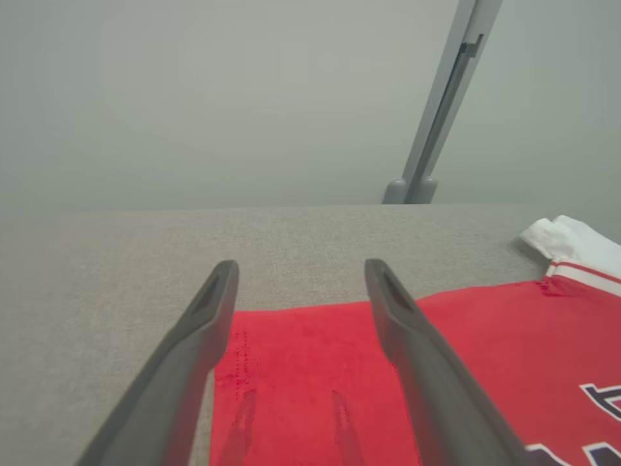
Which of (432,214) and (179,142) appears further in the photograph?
(179,142)

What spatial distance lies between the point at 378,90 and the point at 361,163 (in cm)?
13.2

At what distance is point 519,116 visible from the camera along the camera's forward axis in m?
0.616

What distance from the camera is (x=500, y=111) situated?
605 millimetres

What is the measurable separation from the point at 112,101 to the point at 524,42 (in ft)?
2.206

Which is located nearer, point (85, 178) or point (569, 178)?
point (85, 178)

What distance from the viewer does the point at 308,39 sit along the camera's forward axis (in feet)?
1.547

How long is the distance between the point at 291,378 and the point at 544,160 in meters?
0.777

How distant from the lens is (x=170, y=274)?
0.244 m

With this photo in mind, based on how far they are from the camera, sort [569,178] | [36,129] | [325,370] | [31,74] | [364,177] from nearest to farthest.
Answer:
1. [325,370]
2. [31,74]
3. [36,129]
4. [364,177]
5. [569,178]

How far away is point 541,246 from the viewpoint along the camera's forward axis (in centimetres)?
28.2

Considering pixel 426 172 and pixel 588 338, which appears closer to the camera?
pixel 588 338

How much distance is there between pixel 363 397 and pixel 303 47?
48.1 cm

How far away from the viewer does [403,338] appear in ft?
0.256

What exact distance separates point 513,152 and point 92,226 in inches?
29.76

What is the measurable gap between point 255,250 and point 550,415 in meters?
0.233

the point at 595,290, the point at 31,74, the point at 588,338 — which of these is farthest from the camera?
the point at 31,74

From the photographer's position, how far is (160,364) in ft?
0.212

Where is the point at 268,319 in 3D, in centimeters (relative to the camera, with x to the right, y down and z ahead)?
(-2.8, 5.8, 20.9)

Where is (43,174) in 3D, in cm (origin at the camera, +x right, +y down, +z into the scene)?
(-44.1, -9.7, 50.7)

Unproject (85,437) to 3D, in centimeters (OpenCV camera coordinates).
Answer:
(-11.6, 10.5, 15.1)

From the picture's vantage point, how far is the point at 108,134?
49.3cm

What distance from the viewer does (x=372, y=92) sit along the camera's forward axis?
538 millimetres
